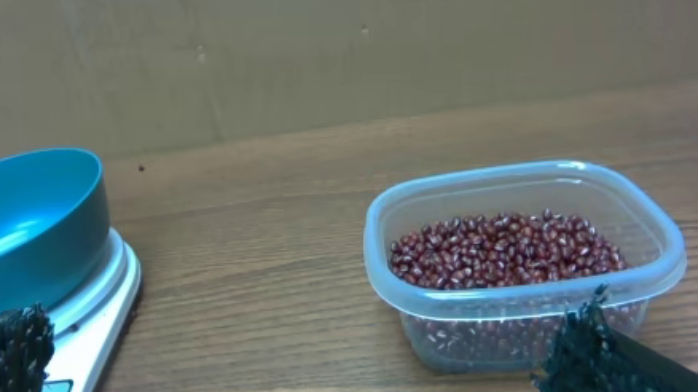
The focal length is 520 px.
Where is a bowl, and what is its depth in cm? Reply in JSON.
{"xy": [477, 329], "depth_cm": 25.5}
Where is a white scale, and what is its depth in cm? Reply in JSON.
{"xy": [88, 316], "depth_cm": 35.4}
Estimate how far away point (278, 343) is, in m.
0.336
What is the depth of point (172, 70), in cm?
61.3
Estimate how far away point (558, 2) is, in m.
0.554
